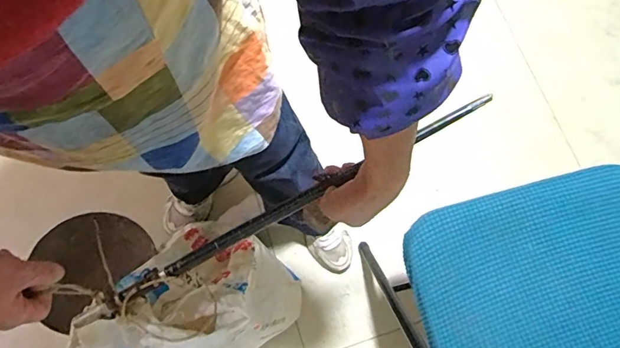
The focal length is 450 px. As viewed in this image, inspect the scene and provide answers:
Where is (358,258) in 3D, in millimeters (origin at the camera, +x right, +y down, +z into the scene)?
(115, 203, 1087)

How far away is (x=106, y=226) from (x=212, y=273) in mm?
230

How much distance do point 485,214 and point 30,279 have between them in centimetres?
58.9

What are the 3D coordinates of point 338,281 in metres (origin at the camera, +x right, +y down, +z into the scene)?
(0.068, 0.255, 1.074)

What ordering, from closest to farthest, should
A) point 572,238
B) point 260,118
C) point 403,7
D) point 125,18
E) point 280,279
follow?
point 403,7
point 125,18
point 260,118
point 572,238
point 280,279

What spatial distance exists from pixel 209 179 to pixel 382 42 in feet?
2.612

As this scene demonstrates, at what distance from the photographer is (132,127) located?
40.7 centimetres

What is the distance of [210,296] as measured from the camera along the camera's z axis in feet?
2.005

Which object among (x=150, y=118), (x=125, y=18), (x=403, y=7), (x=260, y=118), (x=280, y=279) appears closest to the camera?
(x=403, y=7)

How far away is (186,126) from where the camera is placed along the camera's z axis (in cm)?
45.9

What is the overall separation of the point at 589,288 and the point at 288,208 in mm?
481

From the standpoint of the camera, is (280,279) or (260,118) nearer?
(260,118)

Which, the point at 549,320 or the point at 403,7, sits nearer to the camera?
the point at 403,7

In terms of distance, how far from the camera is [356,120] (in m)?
0.309

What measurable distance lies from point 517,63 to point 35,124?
1.186m

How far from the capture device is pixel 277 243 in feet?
3.553

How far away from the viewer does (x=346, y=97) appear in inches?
11.96

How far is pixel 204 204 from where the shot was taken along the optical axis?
107.4 cm

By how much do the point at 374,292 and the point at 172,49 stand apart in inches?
33.51

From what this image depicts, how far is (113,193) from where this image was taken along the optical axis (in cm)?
119.5

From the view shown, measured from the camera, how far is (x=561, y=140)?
1.156m

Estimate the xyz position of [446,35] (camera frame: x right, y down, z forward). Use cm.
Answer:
(8.1, -8.3, 26.9)

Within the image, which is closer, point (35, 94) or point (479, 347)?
point (35, 94)
